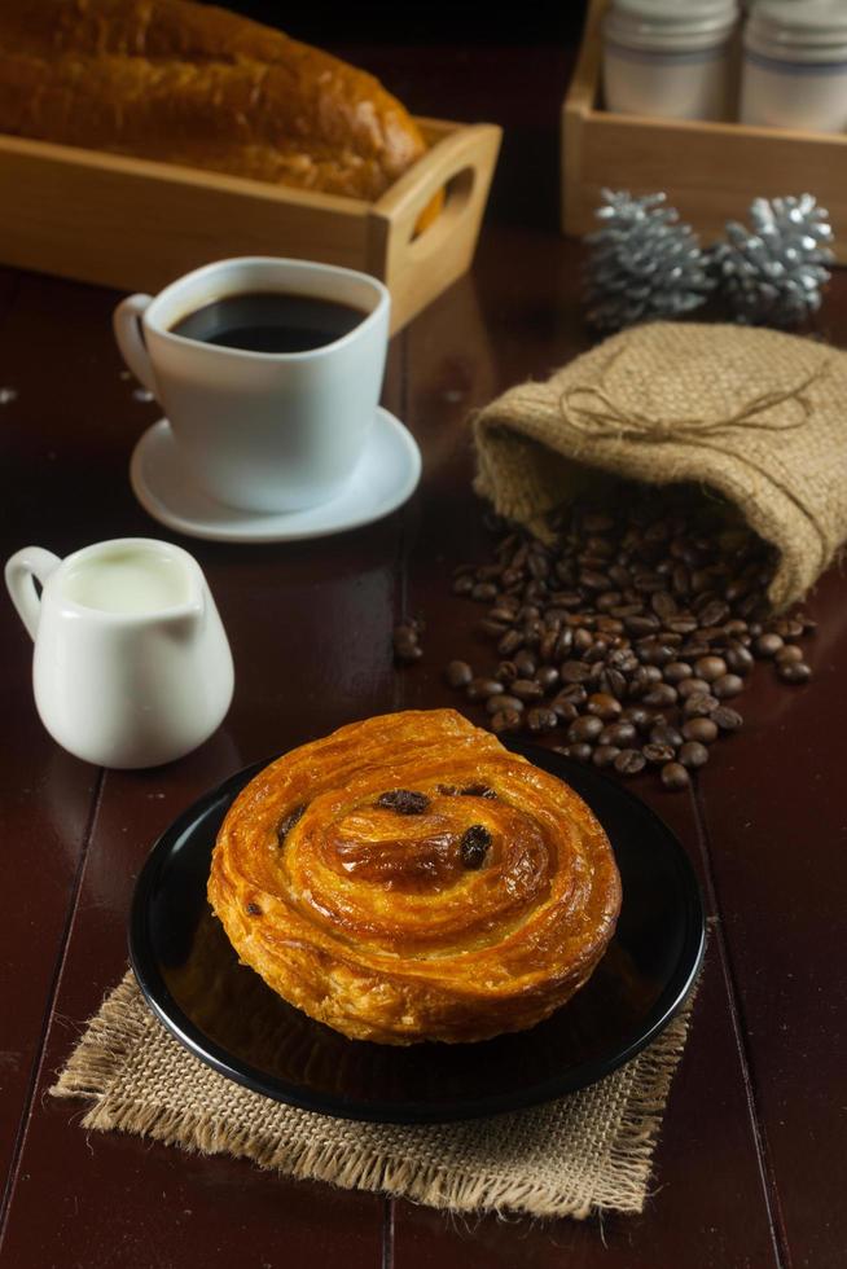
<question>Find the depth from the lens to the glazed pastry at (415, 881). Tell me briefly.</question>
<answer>I'd say 25.5 inches.</answer>
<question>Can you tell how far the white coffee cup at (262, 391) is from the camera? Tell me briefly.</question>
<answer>Depth: 32.4 inches.</answer>
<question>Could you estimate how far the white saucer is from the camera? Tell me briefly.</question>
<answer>The camera is 33.9 inches from the white saucer.</answer>
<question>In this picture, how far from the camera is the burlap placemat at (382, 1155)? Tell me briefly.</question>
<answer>Maybe 24.6 inches.</answer>
